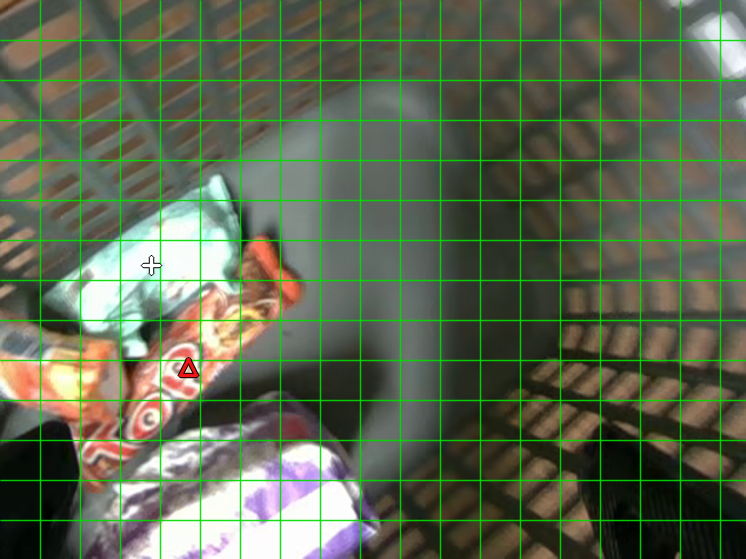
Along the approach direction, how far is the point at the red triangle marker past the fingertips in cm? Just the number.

20.1

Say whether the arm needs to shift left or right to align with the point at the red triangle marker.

left

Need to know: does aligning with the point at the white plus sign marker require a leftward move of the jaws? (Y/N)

Y

